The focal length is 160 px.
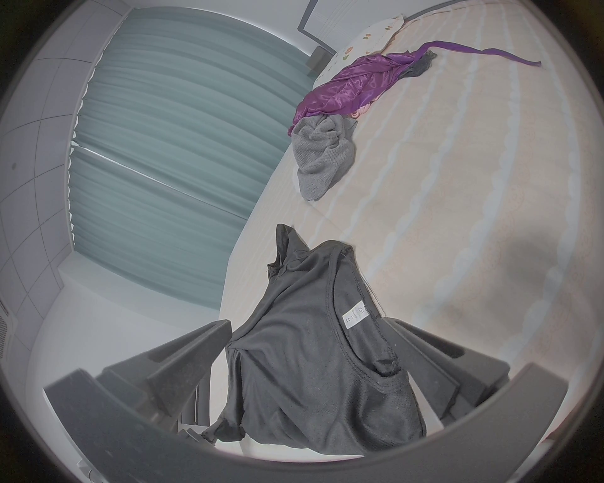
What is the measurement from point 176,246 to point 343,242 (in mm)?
2055

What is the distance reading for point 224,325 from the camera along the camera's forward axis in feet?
0.266

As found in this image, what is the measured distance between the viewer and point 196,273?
6.135 ft

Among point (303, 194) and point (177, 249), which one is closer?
point (303, 194)

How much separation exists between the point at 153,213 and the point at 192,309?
148.1 centimetres

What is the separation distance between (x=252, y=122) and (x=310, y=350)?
5.250 ft

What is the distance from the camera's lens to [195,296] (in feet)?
6.788

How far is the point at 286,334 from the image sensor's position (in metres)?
0.260

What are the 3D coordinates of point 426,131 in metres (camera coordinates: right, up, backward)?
(0.174, 0.154, -0.165)

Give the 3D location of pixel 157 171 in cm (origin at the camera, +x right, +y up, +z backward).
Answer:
(-138.0, 66.9, -116.2)

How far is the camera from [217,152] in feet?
4.087

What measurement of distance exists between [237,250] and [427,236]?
1.197 m

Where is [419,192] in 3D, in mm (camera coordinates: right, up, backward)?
(135, 57, -158)

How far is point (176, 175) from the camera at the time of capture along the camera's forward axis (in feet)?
4.074

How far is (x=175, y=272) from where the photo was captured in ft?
5.864

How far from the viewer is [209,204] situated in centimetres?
148.2

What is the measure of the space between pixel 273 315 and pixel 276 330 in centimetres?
3.6

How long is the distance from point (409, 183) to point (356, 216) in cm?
8.8

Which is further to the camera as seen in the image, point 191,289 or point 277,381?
point 191,289

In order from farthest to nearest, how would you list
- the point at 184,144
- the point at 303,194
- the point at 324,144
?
the point at 184,144 > the point at 303,194 > the point at 324,144

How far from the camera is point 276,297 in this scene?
0.333 m

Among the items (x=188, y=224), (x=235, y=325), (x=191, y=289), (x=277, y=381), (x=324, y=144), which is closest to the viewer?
(x=277, y=381)
